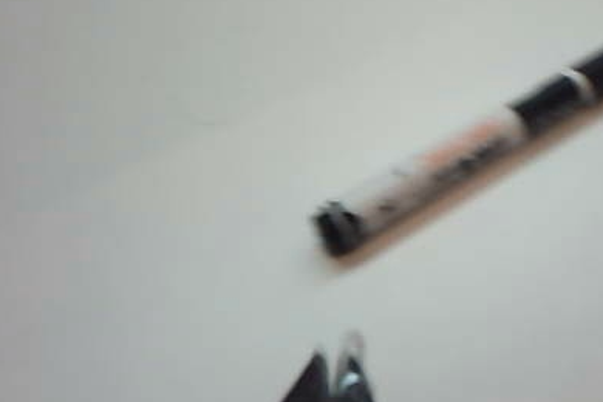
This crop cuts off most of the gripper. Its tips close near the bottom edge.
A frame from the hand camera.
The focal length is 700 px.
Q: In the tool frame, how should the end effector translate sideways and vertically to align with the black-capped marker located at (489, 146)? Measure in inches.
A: right: 1.5 in, down: 1.9 in
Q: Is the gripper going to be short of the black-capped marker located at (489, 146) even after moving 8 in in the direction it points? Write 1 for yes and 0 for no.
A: 0
